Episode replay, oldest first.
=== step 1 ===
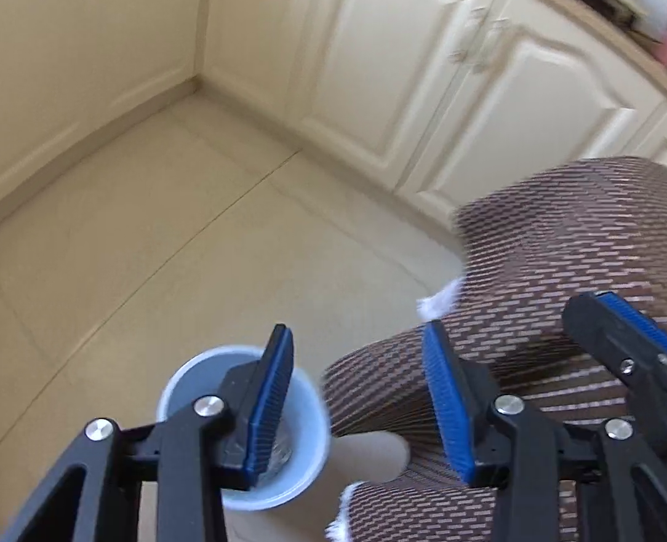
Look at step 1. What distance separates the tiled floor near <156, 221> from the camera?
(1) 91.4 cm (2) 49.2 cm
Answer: 1
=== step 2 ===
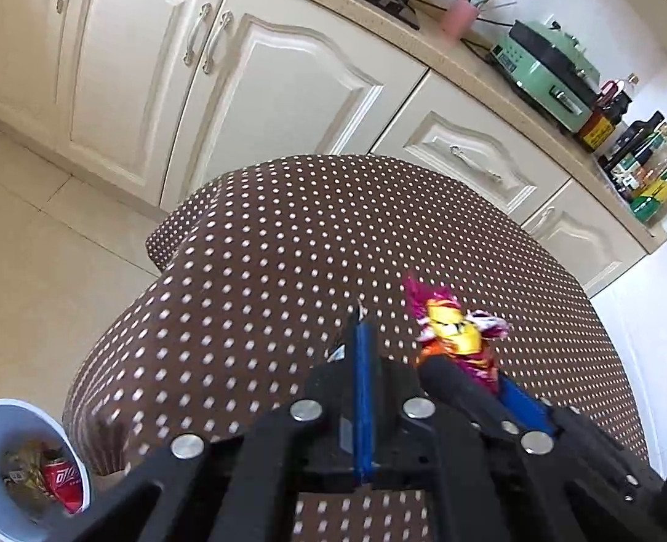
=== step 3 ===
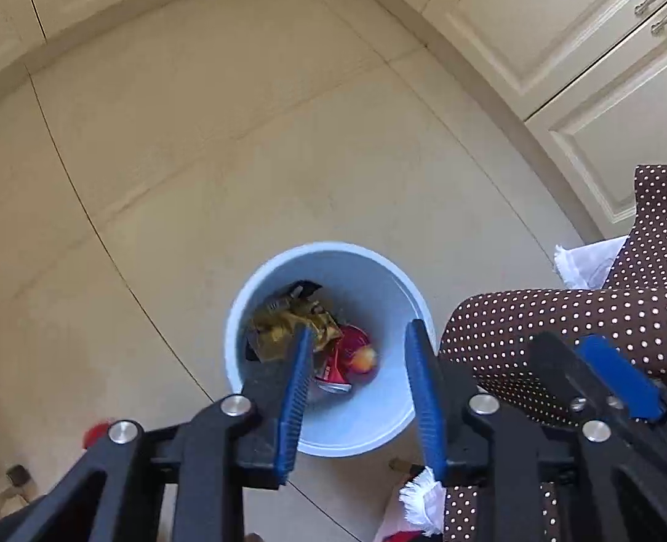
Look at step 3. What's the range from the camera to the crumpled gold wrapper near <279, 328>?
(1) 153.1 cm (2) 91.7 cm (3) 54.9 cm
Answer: 3
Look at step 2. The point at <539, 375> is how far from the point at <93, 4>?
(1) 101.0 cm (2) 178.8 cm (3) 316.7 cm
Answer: 1
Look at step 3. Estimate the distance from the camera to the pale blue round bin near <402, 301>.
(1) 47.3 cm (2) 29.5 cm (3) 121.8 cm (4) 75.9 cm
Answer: 1
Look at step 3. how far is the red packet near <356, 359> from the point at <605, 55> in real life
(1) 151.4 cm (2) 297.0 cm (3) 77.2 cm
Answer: 3
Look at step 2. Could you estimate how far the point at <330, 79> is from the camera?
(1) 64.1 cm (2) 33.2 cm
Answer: 1
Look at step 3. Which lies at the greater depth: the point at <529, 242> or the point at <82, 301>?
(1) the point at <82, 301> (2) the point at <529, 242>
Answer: 2
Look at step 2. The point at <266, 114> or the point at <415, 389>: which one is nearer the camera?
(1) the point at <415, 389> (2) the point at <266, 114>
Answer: 1
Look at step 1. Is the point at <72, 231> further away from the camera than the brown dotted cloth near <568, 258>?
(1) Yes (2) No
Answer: 1
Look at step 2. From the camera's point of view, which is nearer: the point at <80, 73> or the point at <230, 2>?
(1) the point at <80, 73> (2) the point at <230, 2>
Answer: 2
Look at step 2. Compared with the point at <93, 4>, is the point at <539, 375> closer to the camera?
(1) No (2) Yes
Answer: 2
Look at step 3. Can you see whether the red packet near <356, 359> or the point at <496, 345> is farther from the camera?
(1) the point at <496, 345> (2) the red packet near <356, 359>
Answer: 2
